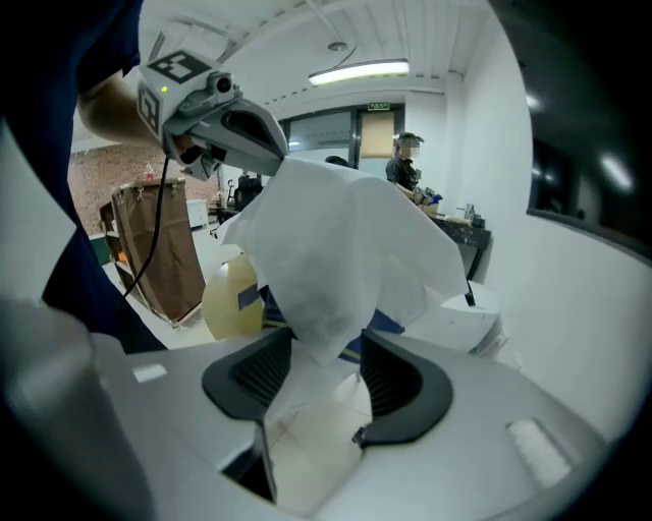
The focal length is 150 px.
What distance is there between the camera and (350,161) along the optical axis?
2.61 metres

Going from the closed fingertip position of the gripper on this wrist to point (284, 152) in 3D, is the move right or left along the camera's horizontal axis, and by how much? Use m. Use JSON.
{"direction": "left", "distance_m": 0.036}

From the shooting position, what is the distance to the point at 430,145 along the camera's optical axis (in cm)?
171.6

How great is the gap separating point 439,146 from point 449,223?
1.69m

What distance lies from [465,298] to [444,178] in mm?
1934

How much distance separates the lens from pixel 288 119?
9.162ft

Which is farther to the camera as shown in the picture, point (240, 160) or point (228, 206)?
point (228, 206)

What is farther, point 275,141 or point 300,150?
point 300,150

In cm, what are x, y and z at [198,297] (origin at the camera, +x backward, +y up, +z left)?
(-90.7, -32.1, 94.3)

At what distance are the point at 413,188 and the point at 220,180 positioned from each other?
189.85 inches

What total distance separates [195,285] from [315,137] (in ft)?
10.88

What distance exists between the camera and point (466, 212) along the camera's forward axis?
1193mm

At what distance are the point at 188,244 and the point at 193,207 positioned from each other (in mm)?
3421

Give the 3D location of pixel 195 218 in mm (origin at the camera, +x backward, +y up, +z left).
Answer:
(-3112, 900, 3318)

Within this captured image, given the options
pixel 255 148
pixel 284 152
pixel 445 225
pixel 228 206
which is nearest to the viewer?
pixel 255 148

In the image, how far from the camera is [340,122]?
2.43 meters

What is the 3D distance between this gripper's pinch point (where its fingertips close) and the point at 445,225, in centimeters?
126.0

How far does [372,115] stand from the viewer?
2159 mm

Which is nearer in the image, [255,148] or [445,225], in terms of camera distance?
[255,148]

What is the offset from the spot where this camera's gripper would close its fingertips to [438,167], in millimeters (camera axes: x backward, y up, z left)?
(-1648, 1308, -1621)

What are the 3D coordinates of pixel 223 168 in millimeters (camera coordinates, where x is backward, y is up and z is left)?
(-3606, 2481, 2988)

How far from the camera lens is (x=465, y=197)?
1.35 m

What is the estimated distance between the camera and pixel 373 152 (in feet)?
7.94

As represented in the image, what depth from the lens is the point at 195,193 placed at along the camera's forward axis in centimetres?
322.4

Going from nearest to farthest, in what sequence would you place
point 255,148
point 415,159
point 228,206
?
1. point 255,148
2. point 415,159
3. point 228,206

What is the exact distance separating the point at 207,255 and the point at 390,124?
3.76m
